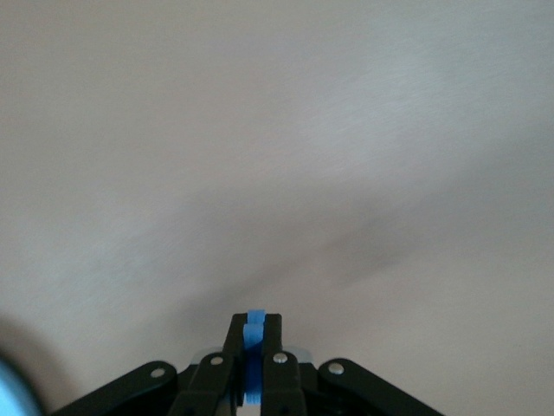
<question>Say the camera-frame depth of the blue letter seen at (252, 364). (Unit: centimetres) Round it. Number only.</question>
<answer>13</answer>
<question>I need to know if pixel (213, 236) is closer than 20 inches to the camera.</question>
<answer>Yep</answer>
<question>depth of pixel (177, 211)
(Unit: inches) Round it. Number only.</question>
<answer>9</answer>
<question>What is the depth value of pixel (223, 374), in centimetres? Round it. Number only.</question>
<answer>11</answer>
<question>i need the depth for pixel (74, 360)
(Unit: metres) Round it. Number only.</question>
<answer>0.25</answer>
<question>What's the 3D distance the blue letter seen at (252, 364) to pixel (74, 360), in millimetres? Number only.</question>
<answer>195</answer>
